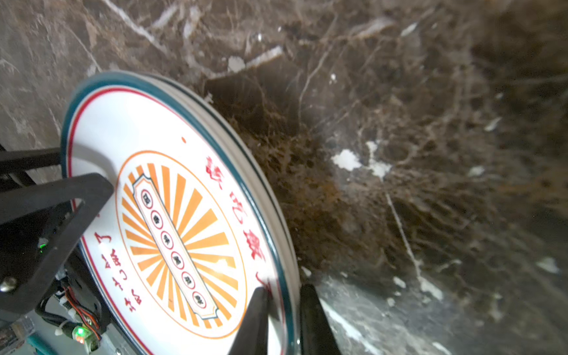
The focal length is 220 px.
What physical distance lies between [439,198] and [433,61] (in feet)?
0.14

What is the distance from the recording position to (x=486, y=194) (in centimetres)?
7.0

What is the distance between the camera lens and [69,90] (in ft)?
0.58

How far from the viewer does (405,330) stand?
95mm

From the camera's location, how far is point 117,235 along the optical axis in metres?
0.16

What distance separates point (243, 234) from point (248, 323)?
0.112 ft

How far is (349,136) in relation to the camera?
0.278 feet

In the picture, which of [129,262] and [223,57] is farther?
[129,262]

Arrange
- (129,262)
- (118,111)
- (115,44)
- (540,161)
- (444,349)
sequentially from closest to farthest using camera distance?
(540,161), (444,349), (118,111), (115,44), (129,262)

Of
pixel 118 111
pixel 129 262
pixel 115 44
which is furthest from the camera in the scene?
pixel 129 262

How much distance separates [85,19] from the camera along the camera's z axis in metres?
0.14

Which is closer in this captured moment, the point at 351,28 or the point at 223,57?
the point at 351,28

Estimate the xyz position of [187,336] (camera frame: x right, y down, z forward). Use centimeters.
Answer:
(-6.4, 9.8, 14.8)

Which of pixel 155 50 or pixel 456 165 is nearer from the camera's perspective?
pixel 456 165

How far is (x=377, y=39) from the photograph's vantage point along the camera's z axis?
2.84 inches

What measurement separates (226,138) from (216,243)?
5.7cm

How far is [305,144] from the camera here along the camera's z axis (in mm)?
94

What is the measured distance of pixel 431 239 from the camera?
8.1 centimetres

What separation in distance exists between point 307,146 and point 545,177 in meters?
0.07

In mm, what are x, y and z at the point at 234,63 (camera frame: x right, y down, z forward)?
(-23, -49, 100)

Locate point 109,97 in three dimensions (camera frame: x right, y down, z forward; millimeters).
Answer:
(-84, -36, 106)

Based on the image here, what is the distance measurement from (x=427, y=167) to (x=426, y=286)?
0.04 metres

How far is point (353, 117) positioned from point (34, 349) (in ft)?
2.75
